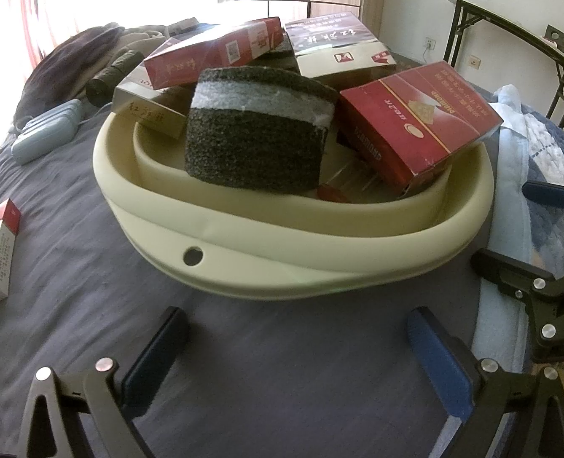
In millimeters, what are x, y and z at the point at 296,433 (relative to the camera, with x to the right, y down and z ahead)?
(5, 91, 89)

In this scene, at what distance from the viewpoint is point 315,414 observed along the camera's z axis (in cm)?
9.5

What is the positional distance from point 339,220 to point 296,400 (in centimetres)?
8.2

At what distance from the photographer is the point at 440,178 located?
10.1cm

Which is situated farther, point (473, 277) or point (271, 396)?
point (473, 277)

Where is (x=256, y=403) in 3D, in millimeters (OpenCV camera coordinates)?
(-12, 78, 98)

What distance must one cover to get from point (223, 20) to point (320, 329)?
2.450 meters

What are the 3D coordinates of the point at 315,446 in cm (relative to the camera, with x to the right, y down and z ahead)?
(1.3, 9.6, 8.5)

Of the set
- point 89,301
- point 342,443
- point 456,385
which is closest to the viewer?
point 456,385

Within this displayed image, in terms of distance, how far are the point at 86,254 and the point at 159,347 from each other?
10.0cm

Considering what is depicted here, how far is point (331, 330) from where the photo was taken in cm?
11.9

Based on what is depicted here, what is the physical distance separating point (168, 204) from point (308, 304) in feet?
0.274

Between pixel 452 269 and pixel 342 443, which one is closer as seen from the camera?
pixel 342 443

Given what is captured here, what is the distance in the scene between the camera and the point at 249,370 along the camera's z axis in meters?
0.108

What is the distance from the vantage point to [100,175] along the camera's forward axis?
0.301 feet

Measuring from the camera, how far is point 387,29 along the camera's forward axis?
145.6 centimetres

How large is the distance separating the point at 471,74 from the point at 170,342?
2212 millimetres

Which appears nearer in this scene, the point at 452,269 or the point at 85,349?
the point at 85,349

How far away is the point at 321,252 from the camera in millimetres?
72

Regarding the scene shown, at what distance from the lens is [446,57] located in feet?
3.556

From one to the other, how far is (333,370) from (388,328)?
0.036 metres

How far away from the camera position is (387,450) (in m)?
0.081

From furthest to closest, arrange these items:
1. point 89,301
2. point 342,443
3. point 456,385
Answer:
point 89,301, point 342,443, point 456,385
